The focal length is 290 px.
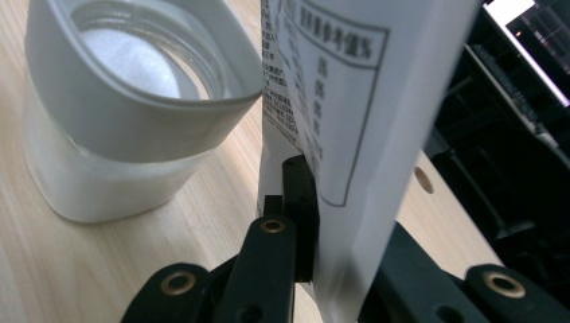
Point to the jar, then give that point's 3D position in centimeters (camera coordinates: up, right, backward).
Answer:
(127, 121), at (1.2, -4.9, -9.0)

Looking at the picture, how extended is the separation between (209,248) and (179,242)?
0.019 m

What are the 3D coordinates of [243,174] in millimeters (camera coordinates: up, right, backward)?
(-10, -32, -231)

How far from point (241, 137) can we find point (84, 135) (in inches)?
6.20

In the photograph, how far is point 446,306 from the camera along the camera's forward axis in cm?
5.0

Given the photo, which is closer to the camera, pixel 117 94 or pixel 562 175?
pixel 117 94

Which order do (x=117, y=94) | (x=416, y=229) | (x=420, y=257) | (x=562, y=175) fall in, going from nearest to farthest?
(x=420, y=257), (x=117, y=94), (x=416, y=229), (x=562, y=175)

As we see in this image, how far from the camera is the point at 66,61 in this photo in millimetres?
81

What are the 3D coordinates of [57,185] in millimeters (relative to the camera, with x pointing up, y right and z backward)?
(-11, -102, -130)

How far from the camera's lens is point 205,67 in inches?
5.67

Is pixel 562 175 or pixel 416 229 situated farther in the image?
pixel 562 175

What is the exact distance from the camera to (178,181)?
0.529 feet

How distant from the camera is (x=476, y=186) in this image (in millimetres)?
1317

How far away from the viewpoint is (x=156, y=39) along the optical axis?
0.143 metres

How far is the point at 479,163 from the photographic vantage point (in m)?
1.322

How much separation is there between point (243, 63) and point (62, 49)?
71mm

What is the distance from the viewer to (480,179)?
1.315m

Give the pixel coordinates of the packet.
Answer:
(350, 121)

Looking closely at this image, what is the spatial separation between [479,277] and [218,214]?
164 mm
